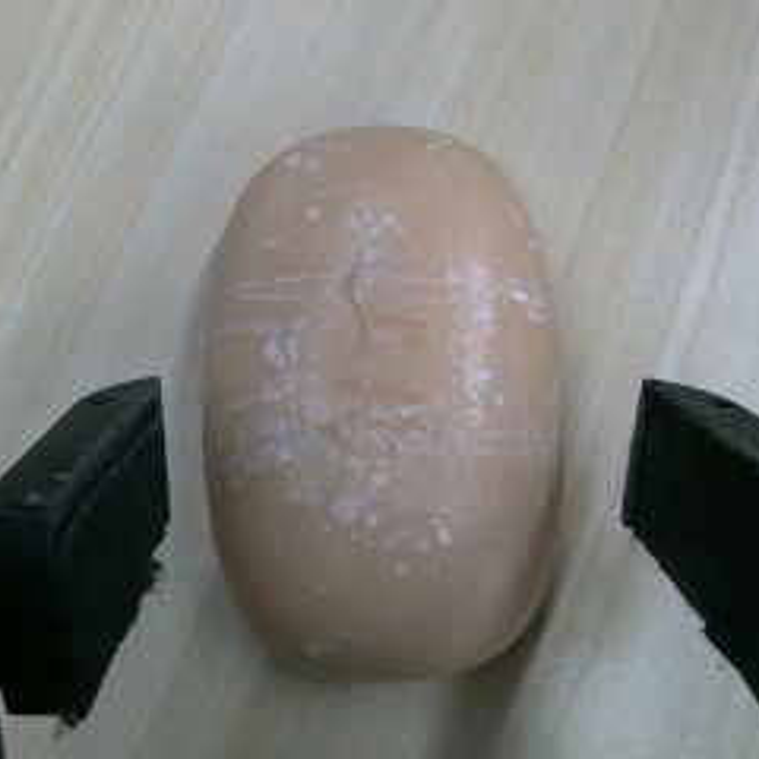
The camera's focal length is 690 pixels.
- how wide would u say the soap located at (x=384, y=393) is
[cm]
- 5.6 centimetres
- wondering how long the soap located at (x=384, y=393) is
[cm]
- 8.9 centimetres
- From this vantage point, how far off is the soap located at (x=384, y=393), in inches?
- 4.0 inches
